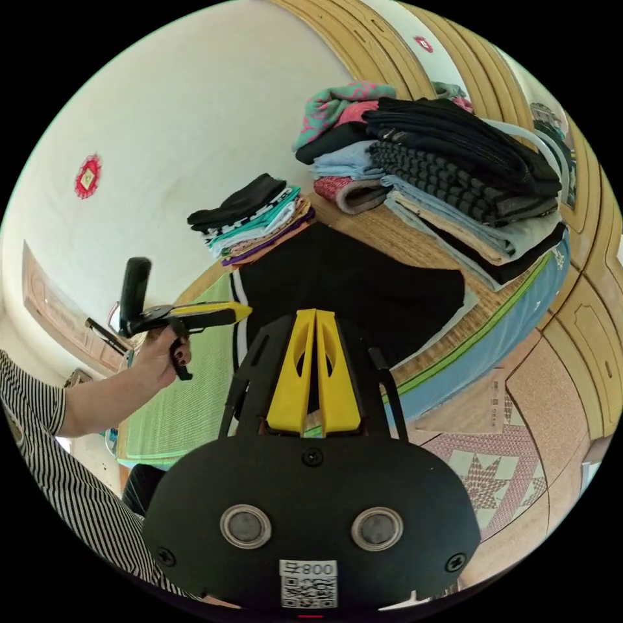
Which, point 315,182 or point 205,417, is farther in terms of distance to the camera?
point 315,182

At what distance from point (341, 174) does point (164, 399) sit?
2.951 ft

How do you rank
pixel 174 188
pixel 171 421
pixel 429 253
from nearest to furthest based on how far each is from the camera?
pixel 429 253 → pixel 171 421 → pixel 174 188

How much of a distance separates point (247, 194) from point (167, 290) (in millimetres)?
831

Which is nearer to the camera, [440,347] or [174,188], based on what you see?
[440,347]

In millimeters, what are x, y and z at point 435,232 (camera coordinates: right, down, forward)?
(223, -157, 275)

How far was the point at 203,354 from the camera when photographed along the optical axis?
47.2 centimetres

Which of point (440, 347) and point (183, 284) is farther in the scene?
point (183, 284)

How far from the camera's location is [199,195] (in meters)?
0.607

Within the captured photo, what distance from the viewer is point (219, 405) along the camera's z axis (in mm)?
345

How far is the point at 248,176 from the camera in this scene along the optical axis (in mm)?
625

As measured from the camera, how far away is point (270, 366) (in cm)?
7.9

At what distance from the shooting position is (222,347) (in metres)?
0.450

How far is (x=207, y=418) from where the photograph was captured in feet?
1.103

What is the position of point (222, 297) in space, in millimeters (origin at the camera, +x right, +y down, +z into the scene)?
(-348, -71, 629)

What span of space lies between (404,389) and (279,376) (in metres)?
0.165

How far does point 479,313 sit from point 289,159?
872 millimetres

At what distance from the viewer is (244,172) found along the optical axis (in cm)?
60.6

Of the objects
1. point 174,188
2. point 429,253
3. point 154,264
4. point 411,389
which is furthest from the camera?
point 154,264

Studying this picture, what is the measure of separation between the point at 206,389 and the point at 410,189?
63.3 centimetres

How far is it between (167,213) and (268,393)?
0.991 m

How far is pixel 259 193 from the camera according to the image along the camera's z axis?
16.49 inches

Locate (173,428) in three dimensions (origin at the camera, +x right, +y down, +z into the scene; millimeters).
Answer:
(-405, 318, 369)
